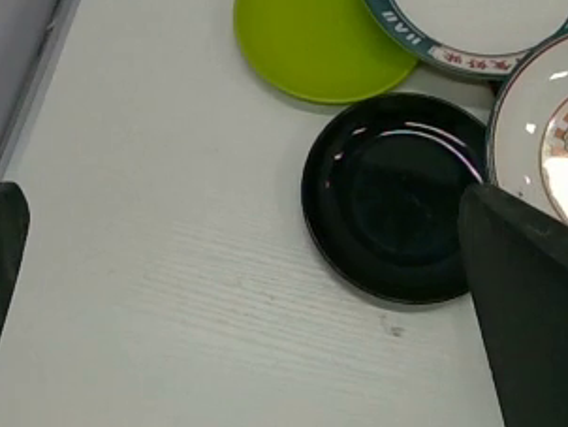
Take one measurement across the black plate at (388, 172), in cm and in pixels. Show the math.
Real span ≈ 14.3 cm
Edges: (374, 293), (408, 95)
Span in the image = √((408 − 374)² + (293 − 95)²) = 201 px
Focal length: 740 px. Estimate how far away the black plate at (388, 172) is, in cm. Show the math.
Depth = focal length × real span ÷ span in the image = 740 × 14.3 ÷ 201 = 52.6 cm
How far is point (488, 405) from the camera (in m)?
0.47
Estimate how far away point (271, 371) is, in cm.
47.7
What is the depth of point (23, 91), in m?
0.57
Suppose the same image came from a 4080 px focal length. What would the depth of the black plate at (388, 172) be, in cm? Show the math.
Depth = focal length × real span ÷ span in the image = 4080 × 14.3 ÷ 201 = 290.3 cm
